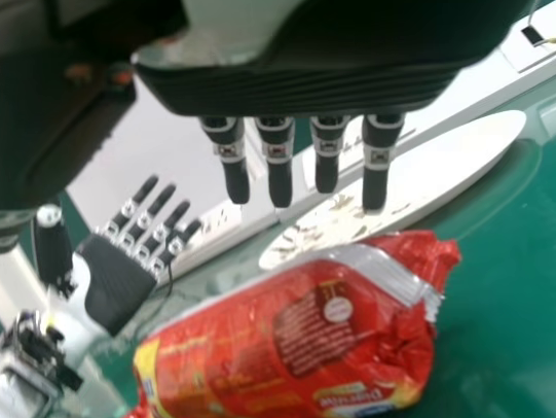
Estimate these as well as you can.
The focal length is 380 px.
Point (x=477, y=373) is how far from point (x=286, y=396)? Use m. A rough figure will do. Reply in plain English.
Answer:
The Euclidean distance from point (x=286, y=396) to point (x=477, y=373) measures 0.06 m.
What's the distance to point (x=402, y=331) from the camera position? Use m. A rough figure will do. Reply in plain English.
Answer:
Measured from the camera, point (x=402, y=331) is 0.10 m away.
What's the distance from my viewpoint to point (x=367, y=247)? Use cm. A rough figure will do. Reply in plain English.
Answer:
Looking through the camera, point (x=367, y=247) is about 12 cm away.
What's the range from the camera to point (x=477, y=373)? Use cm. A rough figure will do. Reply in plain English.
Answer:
The camera sees point (x=477, y=373) at a depth of 10 cm.
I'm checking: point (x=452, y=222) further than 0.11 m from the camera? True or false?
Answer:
true
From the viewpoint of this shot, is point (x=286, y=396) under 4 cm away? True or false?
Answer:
false
